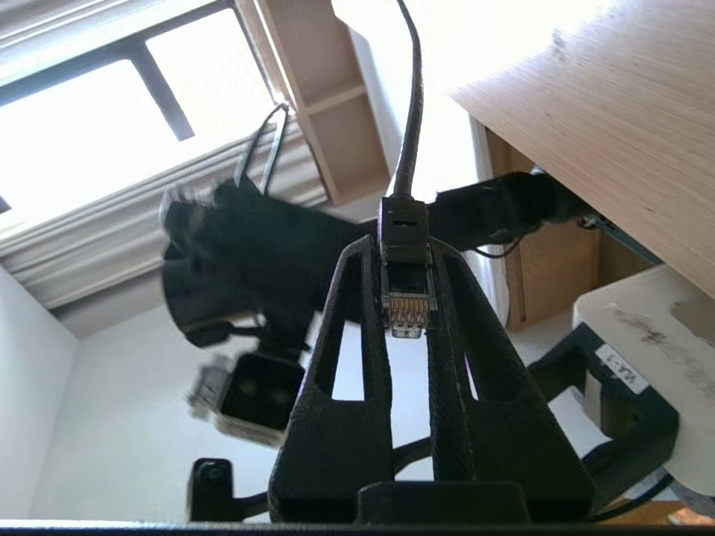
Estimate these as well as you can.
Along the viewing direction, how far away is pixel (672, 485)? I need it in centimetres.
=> It's 30 centimetres away.
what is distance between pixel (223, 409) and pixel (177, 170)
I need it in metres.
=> Around 2.49 metres.
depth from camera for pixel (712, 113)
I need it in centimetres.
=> It's 25 centimetres away.
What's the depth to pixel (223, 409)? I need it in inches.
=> Its depth is about 10 inches.
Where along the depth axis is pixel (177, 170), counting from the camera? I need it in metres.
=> Roughly 2.52 metres from the viewpoint.
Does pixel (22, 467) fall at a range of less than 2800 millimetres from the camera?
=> Yes.
